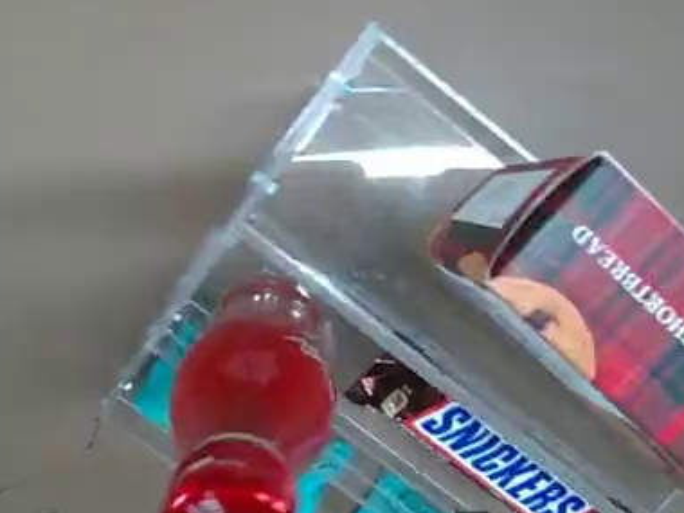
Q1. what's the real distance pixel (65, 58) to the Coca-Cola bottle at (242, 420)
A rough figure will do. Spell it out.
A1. Twenty-eight centimetres.

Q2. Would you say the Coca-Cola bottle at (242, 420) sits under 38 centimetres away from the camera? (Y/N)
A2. Y.

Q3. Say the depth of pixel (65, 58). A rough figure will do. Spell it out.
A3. Thirty-seven centimetres.

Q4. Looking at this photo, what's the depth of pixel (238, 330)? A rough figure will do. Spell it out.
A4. Twenty-two centimetres.

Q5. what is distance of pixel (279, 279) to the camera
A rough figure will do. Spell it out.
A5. Twenty-seven centimetres.

